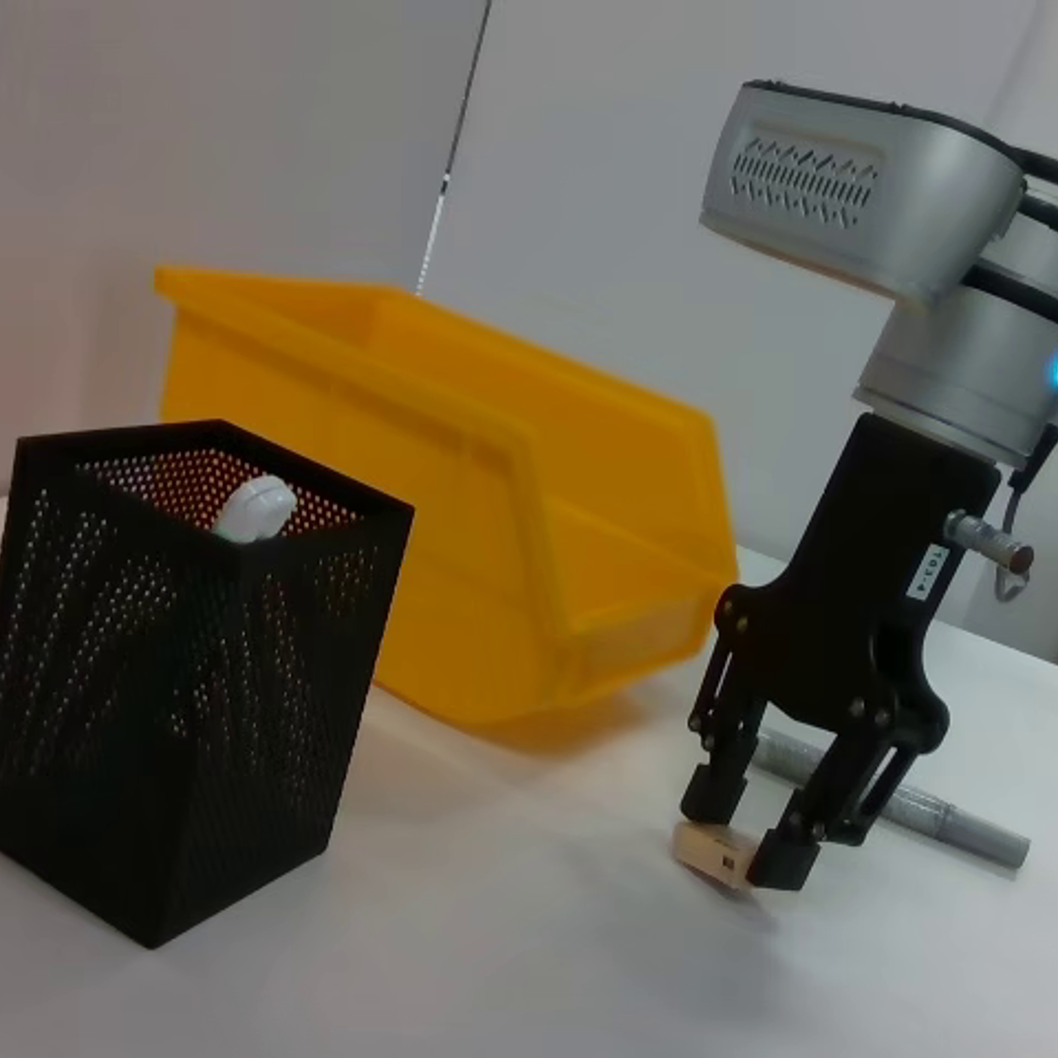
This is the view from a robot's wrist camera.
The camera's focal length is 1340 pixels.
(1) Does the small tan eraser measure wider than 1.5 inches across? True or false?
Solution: false
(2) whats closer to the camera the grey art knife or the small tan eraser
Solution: Of the grey art knife and the small tan eraser, the lower depth value goes to the small tan eraser.
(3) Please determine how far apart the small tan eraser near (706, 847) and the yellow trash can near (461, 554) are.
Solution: The direct distance between the small tan eraser and the yellow trash can works out to 5.2 inches.
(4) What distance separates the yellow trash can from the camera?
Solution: Along the camera's viewing axis, the yellow trash can is 18.7 inches out.
